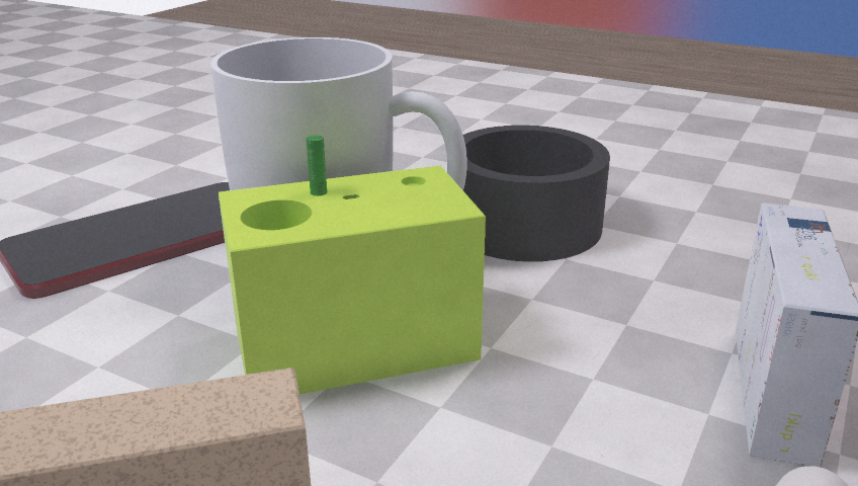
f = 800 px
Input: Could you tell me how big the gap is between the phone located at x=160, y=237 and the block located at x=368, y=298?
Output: about 3.5 inches
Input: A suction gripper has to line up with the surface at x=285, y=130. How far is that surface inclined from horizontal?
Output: about 89°
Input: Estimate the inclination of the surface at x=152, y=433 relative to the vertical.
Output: about 90°
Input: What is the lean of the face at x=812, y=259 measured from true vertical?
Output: about 90°
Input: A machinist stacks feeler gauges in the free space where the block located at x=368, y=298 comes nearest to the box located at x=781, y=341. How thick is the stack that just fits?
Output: about 4.5 inches
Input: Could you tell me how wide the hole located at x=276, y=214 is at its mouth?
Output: about 1.2 inches
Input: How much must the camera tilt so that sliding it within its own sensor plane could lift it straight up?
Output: about 27°
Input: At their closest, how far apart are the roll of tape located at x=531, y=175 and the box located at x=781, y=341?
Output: about 4.0 inches
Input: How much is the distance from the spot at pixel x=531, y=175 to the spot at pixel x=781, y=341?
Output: about 9.9 inches
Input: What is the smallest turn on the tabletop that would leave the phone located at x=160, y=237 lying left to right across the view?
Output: about 38°
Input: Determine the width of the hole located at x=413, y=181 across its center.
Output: about 0.5 inches
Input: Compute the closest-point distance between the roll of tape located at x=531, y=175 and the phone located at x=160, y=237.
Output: about 4.1 inches
